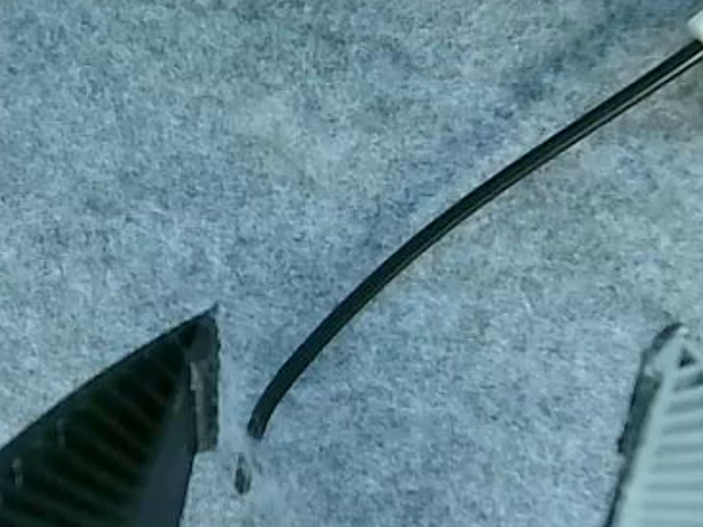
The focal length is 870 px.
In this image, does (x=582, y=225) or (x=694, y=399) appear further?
(x=582, y=225)

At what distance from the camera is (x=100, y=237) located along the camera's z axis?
0.19 metres

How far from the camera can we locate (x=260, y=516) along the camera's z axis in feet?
0.67

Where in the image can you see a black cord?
[450, 220]

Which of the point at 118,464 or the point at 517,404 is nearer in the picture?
the point at 118,464

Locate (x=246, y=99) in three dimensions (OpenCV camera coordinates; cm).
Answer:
(-2.2, -3.5, 18.1)

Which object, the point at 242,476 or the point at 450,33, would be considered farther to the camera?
the point at 242,476

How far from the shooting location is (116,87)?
18.4 cm

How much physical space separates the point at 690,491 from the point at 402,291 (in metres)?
0.10

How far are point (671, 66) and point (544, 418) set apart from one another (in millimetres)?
75

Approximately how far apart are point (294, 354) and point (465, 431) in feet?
0.13

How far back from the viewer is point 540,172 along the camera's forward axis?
17.8 centimetres

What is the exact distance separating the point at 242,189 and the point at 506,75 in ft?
0.19

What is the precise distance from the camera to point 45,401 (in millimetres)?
205

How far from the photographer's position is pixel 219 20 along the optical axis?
17.8 cm

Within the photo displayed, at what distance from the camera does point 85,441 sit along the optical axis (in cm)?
10.2

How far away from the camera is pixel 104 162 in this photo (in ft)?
0.62

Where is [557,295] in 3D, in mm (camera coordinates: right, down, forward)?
(42, 6, 183)
